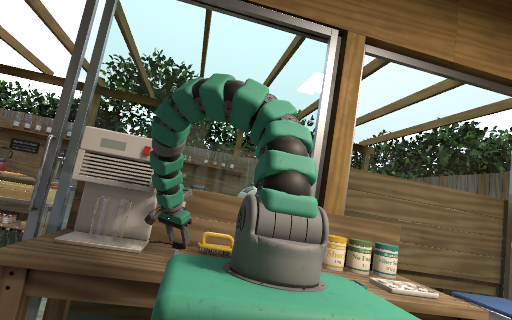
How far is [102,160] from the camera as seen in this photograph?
1013 millimetres

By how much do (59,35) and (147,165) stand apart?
3.468 meters

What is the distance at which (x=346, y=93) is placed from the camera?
1.602 m

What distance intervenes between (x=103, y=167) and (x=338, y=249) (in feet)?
3.232

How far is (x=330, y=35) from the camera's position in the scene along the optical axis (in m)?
1.632

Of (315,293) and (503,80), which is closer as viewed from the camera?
(315,293)

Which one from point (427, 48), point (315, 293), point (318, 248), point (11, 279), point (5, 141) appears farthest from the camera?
point (5, 141)

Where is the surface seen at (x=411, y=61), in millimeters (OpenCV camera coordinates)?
(905, -573, 1785)

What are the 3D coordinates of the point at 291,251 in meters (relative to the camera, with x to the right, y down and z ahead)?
(0.056, 0.144, 0.484)

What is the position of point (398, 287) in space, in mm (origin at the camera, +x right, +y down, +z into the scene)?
(503, 450, 1083)

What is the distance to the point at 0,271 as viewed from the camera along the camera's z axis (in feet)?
2.547

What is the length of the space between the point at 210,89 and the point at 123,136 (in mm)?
508

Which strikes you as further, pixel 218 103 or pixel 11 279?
pixel 11 279

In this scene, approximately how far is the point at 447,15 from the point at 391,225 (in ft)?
4.203

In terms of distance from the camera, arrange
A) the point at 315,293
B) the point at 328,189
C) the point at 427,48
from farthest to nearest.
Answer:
1. the point at 427,48
2. the point at 328,189
3. the point at 315,293

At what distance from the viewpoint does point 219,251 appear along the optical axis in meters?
1.186

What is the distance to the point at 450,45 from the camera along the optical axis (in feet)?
5.829

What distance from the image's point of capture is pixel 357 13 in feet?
5.462

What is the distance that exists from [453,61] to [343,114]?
2.576 ft

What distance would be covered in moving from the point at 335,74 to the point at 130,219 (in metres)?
1.250

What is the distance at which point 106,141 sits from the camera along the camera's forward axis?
3.350 ft

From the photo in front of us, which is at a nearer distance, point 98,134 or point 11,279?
point 11,279

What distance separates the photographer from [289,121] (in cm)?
63.3
